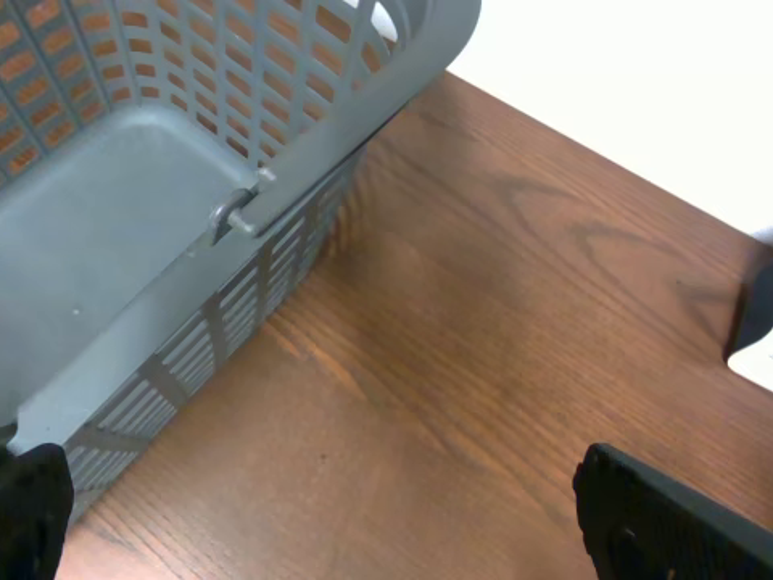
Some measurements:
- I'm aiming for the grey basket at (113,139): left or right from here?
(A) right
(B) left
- B
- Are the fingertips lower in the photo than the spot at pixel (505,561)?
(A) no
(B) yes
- A
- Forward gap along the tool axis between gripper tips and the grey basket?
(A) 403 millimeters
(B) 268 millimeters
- A
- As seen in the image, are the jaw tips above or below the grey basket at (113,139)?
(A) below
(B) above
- A
